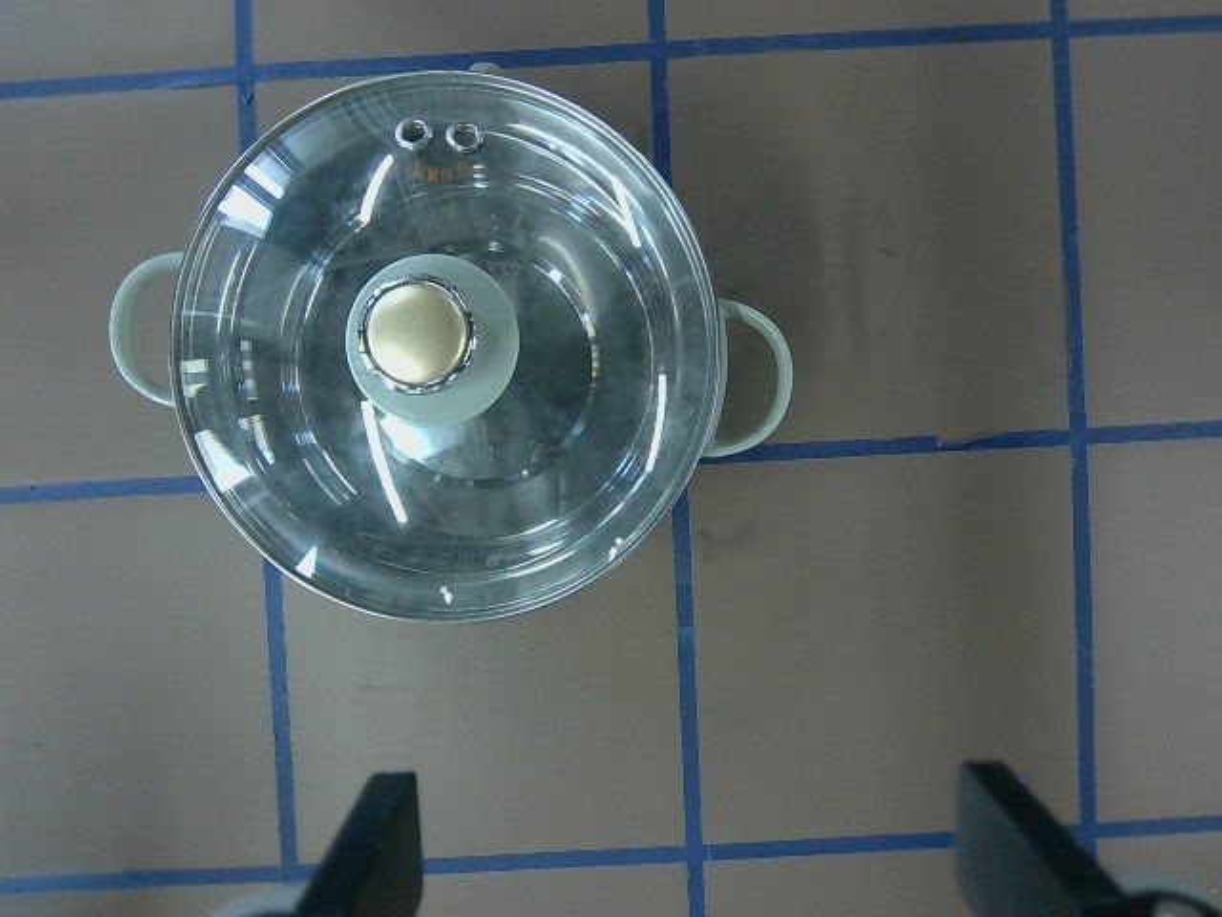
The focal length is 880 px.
Q1. Edge to edge, how wide is the lid (m)? Use a full sentence.
A1. Edge to edge, the lid spans 0.242m.

